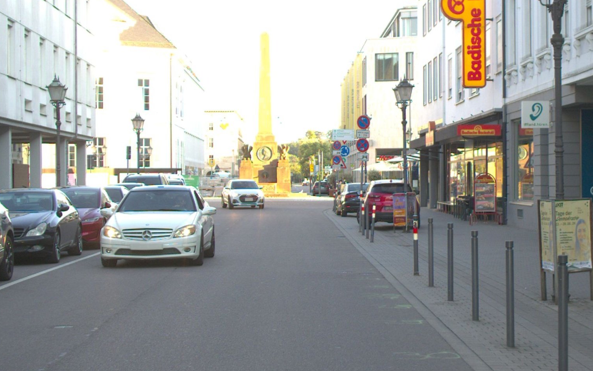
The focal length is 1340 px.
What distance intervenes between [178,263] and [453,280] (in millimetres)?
5312

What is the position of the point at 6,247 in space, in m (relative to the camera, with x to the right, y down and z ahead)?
(-4.08, 0.86, 18.94)

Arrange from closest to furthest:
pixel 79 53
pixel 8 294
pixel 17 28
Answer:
pixel 8 294 → pixel 17 28 → pixel 79 53

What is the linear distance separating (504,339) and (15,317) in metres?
5.32

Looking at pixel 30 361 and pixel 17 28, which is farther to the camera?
pixel 17 28

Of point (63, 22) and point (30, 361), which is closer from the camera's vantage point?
point (30, 361)

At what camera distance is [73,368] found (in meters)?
10.7

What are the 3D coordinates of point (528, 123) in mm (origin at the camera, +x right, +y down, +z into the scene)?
(7258, -1916, 41842)

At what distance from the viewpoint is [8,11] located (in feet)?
157

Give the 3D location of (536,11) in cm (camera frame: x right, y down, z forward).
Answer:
(706, -510, 3935)

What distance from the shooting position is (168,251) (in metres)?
23.0

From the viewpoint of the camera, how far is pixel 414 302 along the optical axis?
53.7 ft

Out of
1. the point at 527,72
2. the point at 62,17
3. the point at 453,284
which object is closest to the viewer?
the point at 453,284

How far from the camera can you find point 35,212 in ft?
81.1

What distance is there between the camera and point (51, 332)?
1294 centimetres

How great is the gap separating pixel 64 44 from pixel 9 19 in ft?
34.7

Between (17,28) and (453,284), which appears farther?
(17,28)

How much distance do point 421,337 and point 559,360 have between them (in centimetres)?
174

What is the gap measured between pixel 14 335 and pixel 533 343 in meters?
4.91

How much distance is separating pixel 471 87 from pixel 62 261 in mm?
33826

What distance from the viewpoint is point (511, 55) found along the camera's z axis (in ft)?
145

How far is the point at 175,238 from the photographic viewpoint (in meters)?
23.0

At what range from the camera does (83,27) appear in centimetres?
6350
